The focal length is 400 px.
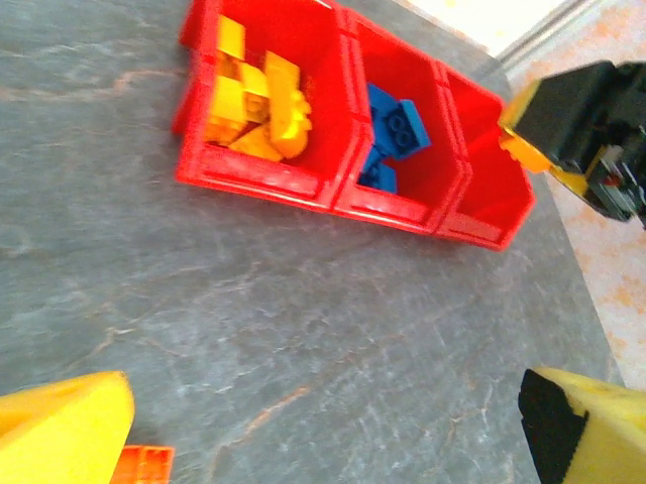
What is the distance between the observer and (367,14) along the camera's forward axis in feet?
1.73

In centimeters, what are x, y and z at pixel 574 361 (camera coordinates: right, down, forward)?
(33.0, 15.2, 50.5)

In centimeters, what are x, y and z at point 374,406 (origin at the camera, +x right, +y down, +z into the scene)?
(4.5, 12.9, 31.1)

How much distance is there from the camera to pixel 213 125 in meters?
0.29

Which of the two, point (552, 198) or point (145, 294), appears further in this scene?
point (552, 198)

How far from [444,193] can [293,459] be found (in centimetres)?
25.2

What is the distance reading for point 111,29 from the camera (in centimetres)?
29.9

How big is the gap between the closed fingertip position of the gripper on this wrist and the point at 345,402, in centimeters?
22.2

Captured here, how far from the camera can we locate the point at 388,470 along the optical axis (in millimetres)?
296

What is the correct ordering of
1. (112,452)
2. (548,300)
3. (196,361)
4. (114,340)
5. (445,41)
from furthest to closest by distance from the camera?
(445,41), (548,300), (196,361), (114,340), (112,452)

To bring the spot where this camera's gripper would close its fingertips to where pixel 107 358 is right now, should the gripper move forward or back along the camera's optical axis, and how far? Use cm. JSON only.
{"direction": "forward", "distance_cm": 12.9}

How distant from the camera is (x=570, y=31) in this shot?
0.69 metres

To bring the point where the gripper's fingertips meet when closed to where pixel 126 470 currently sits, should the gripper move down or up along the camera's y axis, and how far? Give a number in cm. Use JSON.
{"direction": "down", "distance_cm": 8.0}

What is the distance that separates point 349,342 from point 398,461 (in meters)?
0.10

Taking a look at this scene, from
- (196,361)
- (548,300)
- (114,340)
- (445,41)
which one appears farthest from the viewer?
(445,41)

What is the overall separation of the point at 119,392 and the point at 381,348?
0.27 m

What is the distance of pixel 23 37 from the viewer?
0.852 ft

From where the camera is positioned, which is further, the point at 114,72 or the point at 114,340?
the point at 114,72

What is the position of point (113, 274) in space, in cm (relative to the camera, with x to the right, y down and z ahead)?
(-12.4, 1.9, 23.9)

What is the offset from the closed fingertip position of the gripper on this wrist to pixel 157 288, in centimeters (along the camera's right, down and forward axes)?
(-10.3, -0.5, 15.8)

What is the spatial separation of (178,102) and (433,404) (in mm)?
331

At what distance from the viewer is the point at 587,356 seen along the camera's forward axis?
52.8 centimetres

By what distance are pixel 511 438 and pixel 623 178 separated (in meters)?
0.29

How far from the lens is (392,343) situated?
34.4 cm

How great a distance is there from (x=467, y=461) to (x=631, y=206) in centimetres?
24.7

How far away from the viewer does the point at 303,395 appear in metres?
0.28

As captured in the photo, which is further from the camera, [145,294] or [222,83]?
[222,83]
